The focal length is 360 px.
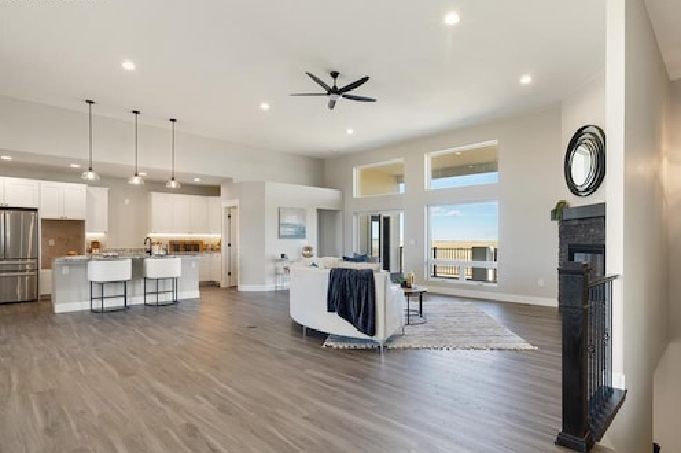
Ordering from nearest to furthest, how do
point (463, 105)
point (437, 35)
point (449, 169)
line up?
point (437, 35) < point (463, 105) < point (449, 169)

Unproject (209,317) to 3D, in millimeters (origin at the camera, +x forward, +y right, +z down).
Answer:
(5889, -2050, 1472)

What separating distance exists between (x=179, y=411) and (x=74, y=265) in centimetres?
540

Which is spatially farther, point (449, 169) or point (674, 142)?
point (449, 169)

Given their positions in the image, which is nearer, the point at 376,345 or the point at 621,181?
the point at 621,181

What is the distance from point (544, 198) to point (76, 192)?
31.7 feet

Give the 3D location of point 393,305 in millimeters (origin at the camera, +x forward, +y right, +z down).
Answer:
(4190, 646, 948)

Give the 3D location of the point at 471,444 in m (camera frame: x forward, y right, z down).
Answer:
(2.01, 0.79, 1.30)

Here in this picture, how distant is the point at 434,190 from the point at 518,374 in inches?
225

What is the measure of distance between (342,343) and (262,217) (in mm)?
5625

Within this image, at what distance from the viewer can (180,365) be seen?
11.8 feet

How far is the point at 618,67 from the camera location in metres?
2.68

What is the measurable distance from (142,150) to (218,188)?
3333mm

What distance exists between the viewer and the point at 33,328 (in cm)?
533

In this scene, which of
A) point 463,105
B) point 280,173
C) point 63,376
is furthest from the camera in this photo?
point 280,173

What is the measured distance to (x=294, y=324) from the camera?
5.25 m

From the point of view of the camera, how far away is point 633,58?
287 centimetres

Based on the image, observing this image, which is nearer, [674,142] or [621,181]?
[621,181]

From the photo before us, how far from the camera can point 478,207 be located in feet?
24.9

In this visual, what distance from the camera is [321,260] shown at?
5156mm

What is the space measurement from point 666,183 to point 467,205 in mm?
3635

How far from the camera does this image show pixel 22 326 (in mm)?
5505

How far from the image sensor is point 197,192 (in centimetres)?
1079
